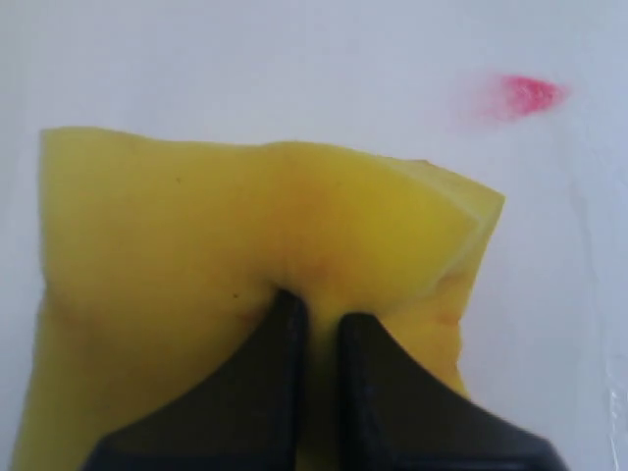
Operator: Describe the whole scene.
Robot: A piece of yellow, cloth-like material lies on a pale, whitish surface, with two dark gripper fingers over it at the bottom of the view. A small pinkish-red mark is on the surface toward the upper right. The image is somewhat blurry.
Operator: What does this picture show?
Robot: It shows dark gripper fingers at a yellow, cloth-like piece of material on a whitish surface with a small red mark.
Operator: Camera distance of the point seen at (244, 235) (centimeters)?
Robot: 13.3 cm
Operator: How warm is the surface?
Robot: I can't tell the surface's temperature from a photo.
Operator: the depth at the surface at (84, 119) (centimeters)?
Robot: 18.8 cm
